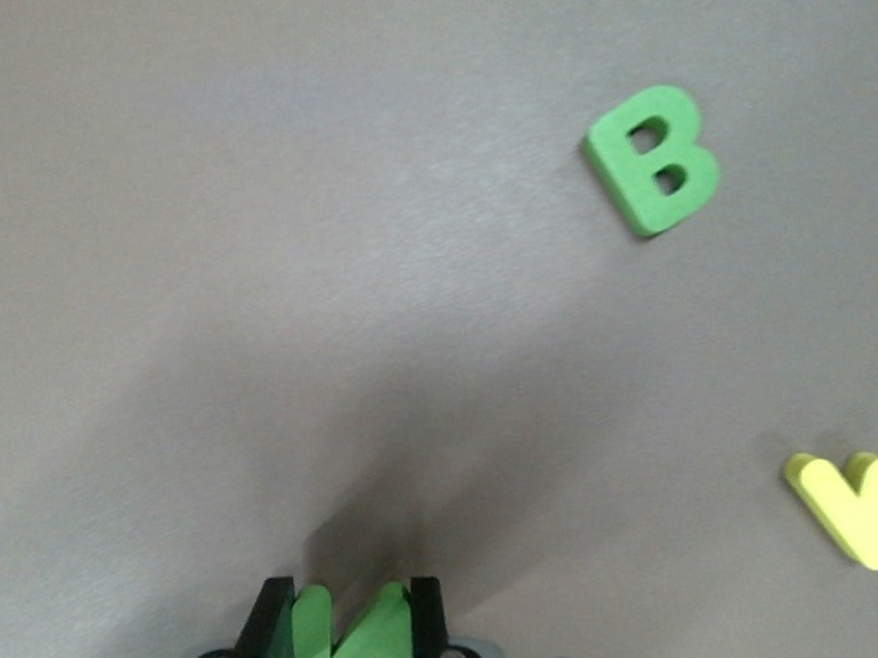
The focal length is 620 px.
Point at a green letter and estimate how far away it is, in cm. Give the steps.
Position in the image: (663, 110)
Endpoints: (624, 103), (691, 213)
Apparent span = sqrt((691 - 624)^2 + (213 - 103)^2) = 129 px
Real span ≈ 3.1 cm
Distance = focal length * real span / apparent span = 620 * 3.1 / 129 = 14.9 cm
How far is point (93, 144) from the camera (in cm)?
15.6
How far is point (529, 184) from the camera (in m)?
0.153
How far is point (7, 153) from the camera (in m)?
0.157
